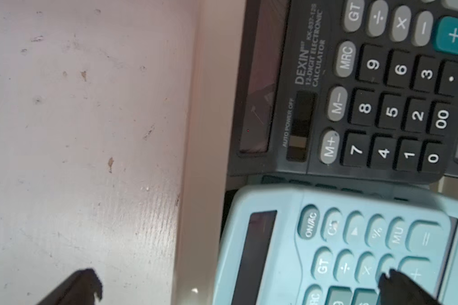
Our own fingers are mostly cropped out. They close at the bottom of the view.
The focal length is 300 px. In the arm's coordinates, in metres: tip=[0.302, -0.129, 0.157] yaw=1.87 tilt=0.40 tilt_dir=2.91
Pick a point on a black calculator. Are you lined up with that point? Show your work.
Black calculator: at (365, 5)
Spot straight below the gripper: (198, 162)
Offset right in the image ≈ 0.081 m
Offset up in the image ≈ 0.095 m
Image right, in the arm's axes = (cos(yaw), sin(yaw)) = (cos(1.87), sin(1.87)) = (-0.295, 0.956)
Image up, in the arm's axes = (-sin(yaw), cos(yaw)) = (-0.956, -0.295)
Move = offset right · image right + offset up · image up = 0.081 · (-0.295, 0.956) + 0.095 · (-0.956, -0.295) = (-0.115, 0.049) m
Target = tip + move = (0.302, -0.129) + (-0.115, 0.049) = (0.187, -0.080) m
Distance to move = √((-0.115)² + 0.049²) = 0.125 m
Lined up (within 0.02 m)? 0.125 ≥ 0.02, so no
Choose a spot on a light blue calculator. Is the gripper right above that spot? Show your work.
Light blue calculator: at (311, 242)
Spot straight below the gripper: (198, 162)
Offset right in the image ≈ 0.051 m
Offset up in the image ≈ -0.020 m
Image right, in the arm's axes = (cos(yaw), sin(yaw)) = (cos(1.87), sin(1.87)) = (-0.295, 0.956)
Image up, in the arm's axes = (-sin(yaw), cos(yaw)) = (-0.956, -0.295)
Move = offset right · image right + offset up · image up = 0.051 · (-0.295, 0.956) + (-0.020) · (-0.956, -0.295) = (0.004, 0.055) m
Target = tip + move = (0.302, -0.129) + (0.004, 0.055) = (0.306, -0.074) m
Distance to move = √(0.004² + 0.055²) = 0.055 m
Lined up (within 0.02 m)? 0.055 ≥ 0.02, so no
